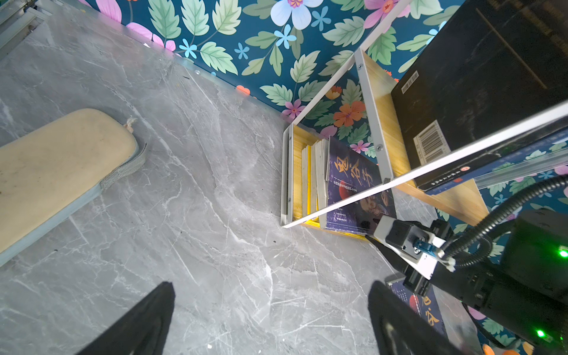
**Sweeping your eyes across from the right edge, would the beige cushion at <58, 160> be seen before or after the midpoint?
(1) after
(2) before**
1

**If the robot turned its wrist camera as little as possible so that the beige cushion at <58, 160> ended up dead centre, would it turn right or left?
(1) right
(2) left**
2

